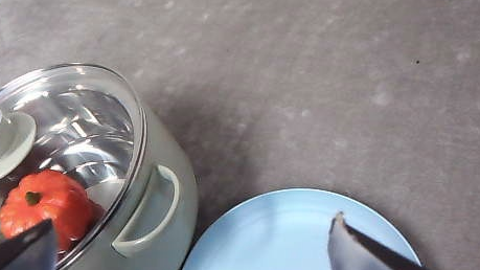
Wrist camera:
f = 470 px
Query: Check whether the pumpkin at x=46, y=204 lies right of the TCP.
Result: no
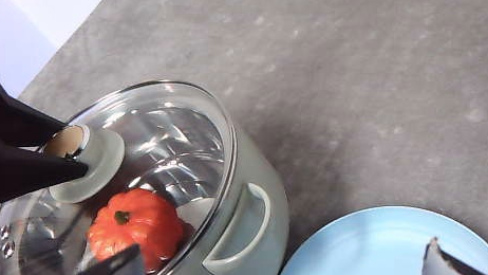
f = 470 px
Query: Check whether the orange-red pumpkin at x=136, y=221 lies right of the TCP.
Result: no
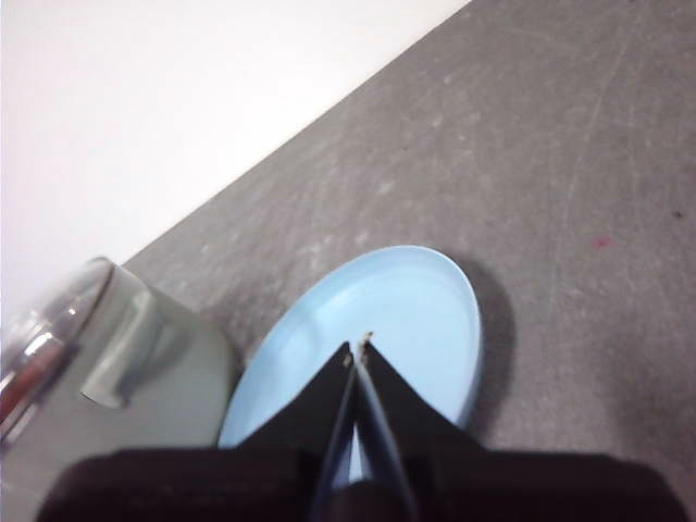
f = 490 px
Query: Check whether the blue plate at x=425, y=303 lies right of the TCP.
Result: yes
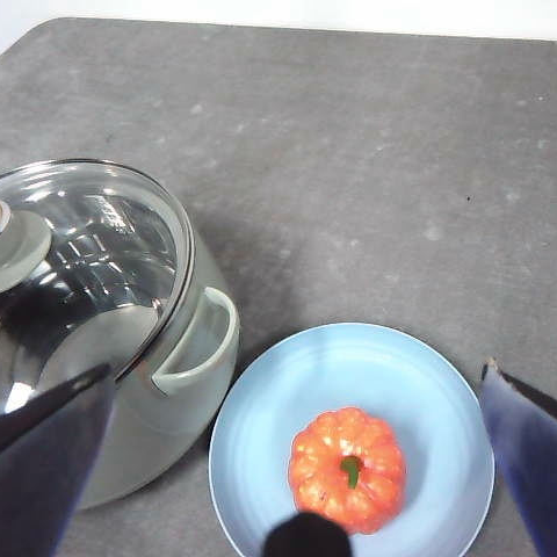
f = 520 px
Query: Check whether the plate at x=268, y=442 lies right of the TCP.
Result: no
